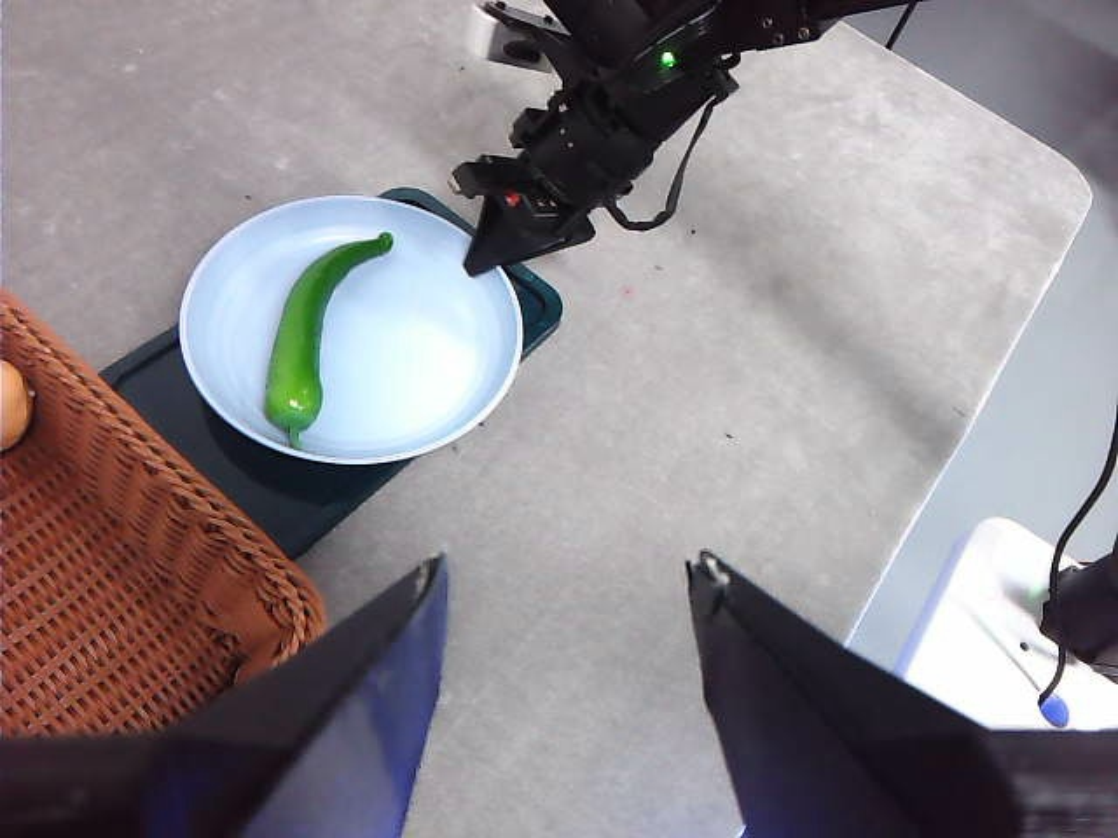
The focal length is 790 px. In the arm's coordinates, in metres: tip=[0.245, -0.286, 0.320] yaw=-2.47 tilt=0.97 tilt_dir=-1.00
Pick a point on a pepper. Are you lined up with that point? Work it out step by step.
Pepper: pixel (310, 332)
Going straight down, the gripper lands at: (474, 837)
Gap right in the picture ~ -0.119 m
Gap up in the picture ~ 0.263 m
Picture right, in the arm's axes = (cos(yaw), sin(yaw)) = (cos(-2.47), sin(-2.47)) = (-0.783, -0.622)
Picture up, in the arm's axes = (-sin(yaw), cos(yaw)) = (0.622, -0.783)
Move = gap right * picture right + gap up * picture up = -0.119 * (-0.783, -0.622) + 0.263 * (0.622, -0.783) = (0.257, -0.132) m
New position = tip + move = (0.245, -0.286) + (0.257, -0.132) = (0.502, -0.418) m
Length of the move = sqrt(0.257**2 + (-0.132)**2) = 0.289 m
Lined up (within 0.02 m)? 0.289 >= 0.02, so no
